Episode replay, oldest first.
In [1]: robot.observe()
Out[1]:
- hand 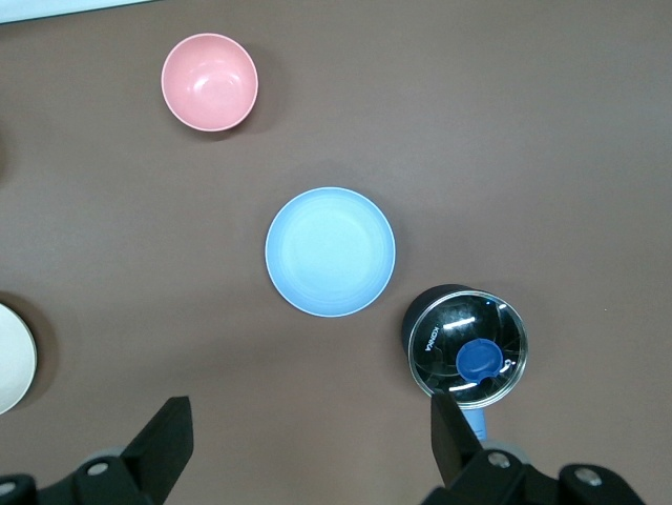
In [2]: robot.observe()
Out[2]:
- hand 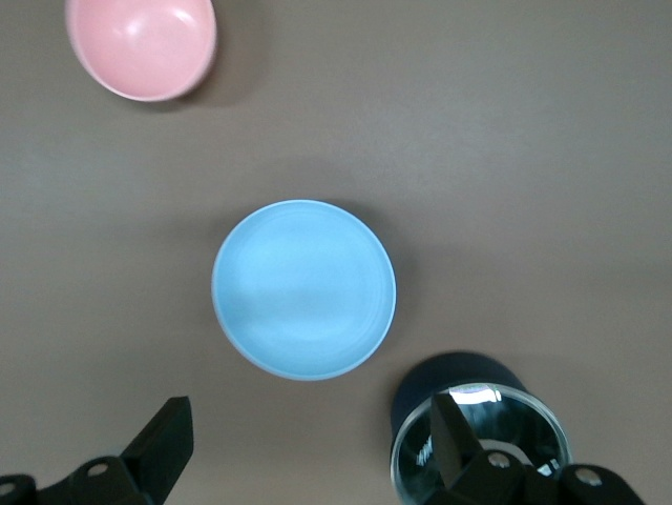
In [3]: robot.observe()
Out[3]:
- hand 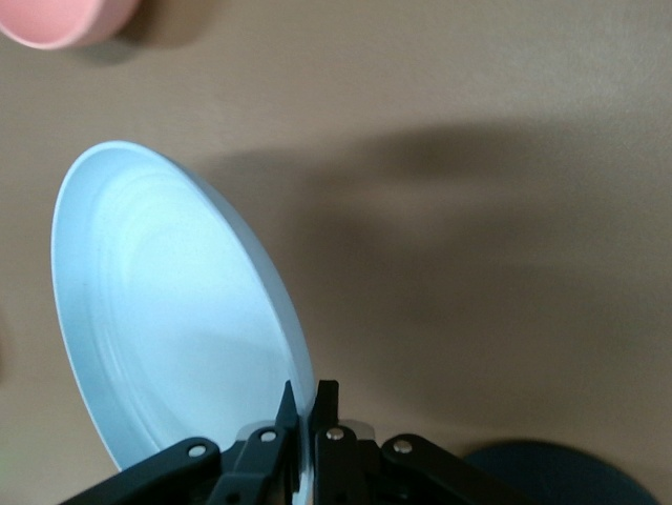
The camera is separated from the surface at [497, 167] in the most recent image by 236 mm.
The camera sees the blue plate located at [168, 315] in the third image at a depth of 210 mm.
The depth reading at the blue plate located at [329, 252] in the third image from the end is 644 mm.
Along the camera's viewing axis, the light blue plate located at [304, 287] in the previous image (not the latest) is 454 mm out.
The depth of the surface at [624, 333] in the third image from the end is 663 mm.
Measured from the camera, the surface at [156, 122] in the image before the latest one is 435 mm away.
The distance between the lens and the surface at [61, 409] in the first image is 657 mm.
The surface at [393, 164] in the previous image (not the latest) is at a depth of 426 mm.
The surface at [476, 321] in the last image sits 268 mm from the camera.
